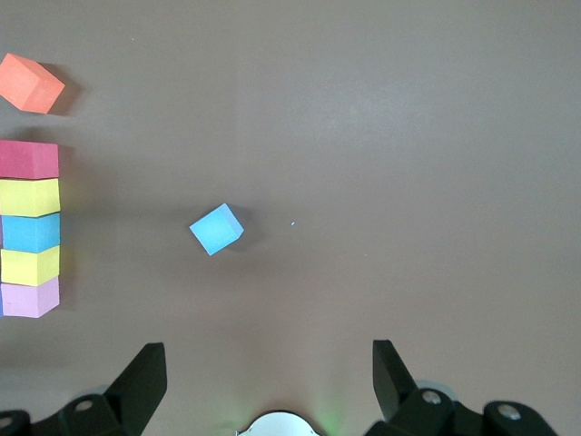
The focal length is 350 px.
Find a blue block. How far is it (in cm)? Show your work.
Pixel: (219, 229)
Edges: (200, 241), (235, 218)
Apparent span = √((235 − 200)² + (241 − 218)²) = 42 px
True span ≈ 7.2 cm
Depth = focal length × true span / apparent span = 350 × 7.2 / 42 = 60.0 cm
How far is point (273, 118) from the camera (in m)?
0.603
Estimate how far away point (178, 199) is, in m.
0.633
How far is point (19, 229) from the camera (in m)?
0.587
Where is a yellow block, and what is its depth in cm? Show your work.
Pixel: (23, 268)
Edges: (30, 252), (30, 285)
Apparent span = 285 − 252 = 33 px
True span ≈ 5.9 cm
Depth = focal length × true span / apparent span = 350 × 5.9 / 33 = 62.6 cm
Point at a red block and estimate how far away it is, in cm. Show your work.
Pixel: (33, 161)
Edges: (28, 178), (30, 141)
Apparent span = √((30 − 28)² + (178 − 141)²) = 37 px
True span ≈ 5.9 cm
Depth = focal length × true span / apparent span = 350 × 5.9 / 37 = 55.8 cm
